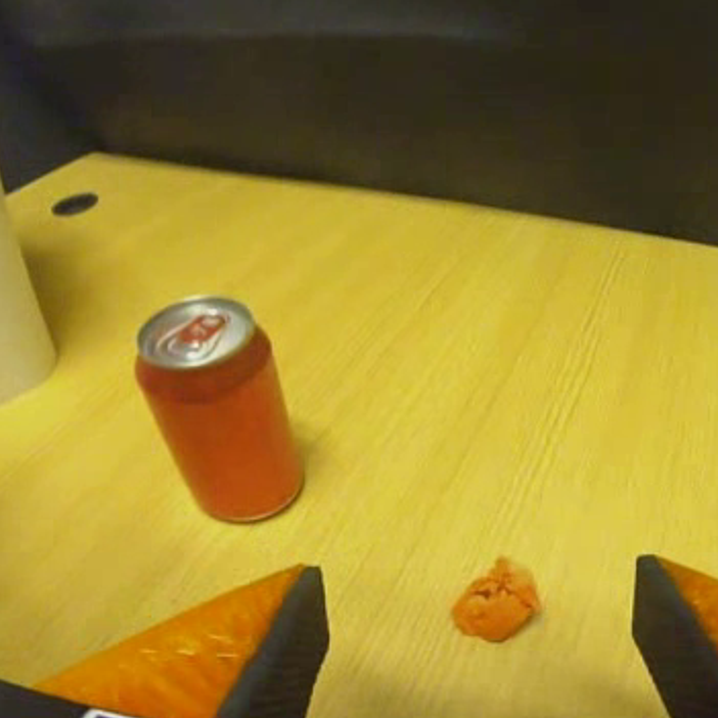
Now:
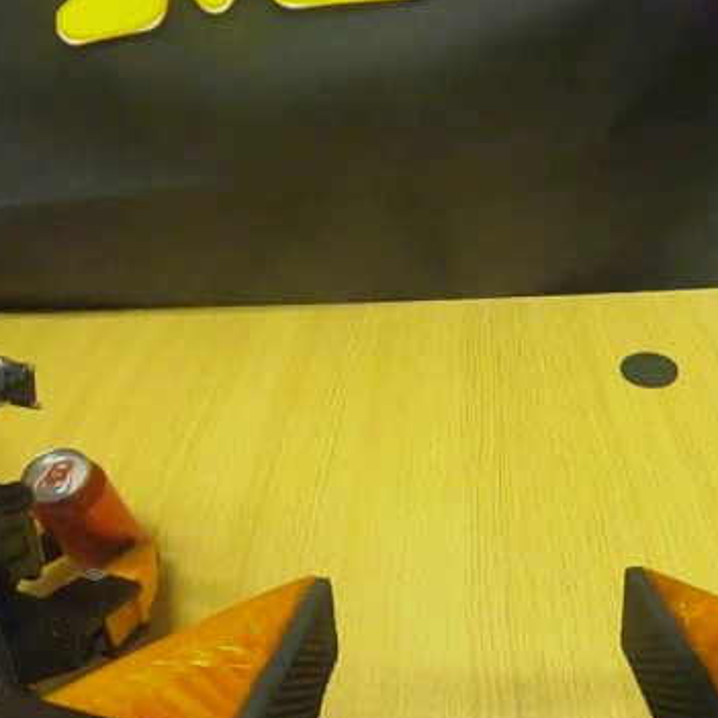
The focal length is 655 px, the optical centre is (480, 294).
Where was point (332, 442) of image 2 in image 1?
[581, 385]
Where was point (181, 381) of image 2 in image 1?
[393, 275]
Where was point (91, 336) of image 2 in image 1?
[294, 205]
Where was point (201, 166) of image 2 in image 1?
[488, 23]
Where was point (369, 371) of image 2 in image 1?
[638, 310]
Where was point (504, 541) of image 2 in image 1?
out of view
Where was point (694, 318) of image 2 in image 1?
out of view
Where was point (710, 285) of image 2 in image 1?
out of view
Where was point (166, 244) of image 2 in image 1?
[418, 115]
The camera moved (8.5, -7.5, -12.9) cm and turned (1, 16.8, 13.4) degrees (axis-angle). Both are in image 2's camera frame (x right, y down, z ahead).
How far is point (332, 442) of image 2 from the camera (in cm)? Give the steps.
In image 1: (581, 385)
Lens distortion: too large to triangulate
Estimated depth ~ 53.9 cm
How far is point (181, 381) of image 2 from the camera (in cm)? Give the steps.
In image 1: (393, 275)
Lens distortion: too large to triangulate
Estimated depth ~ 60.7 cm
